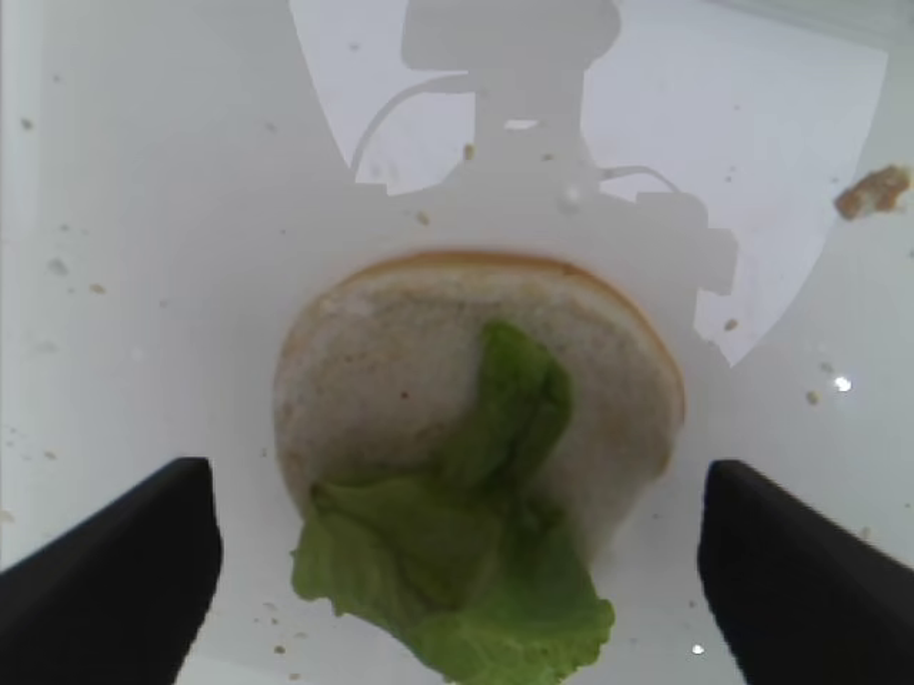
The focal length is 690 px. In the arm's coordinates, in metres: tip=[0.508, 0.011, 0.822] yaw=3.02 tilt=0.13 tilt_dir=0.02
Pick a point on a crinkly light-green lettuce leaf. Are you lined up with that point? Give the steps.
Crinkly light-green lettuce leaf: at (466, 564)
Spot straight below the gripper: (473, 442)
Gap right in the image ≈ 0.000 m
Gap up in the image ≈ -0.021 m
Image right, in the arm's axes = (cos(yaw), sin(yaw)) = (cos(3.02), sin(3.02)) = (-0.993, 0.121)
Image up, in the arm's axes = (-sin(yaw), cos(yaw)) = (-0.121, -0.993)
Move = gap right × image right + gap up × image up = 0.000 × (-0.993, 0.121) + (-0.021) × (-0.121, -0.993) = (0.003, 0.021) m
Target = tip + move = (0.508, 0.011) + (0.003, 0.021) = (0.511, 0.032) m
Length of the move = √(0.003² + 0.021²) = 0.021 m
Lined up (within 0.02 m)? 0.021 ≥ 0.02, so no
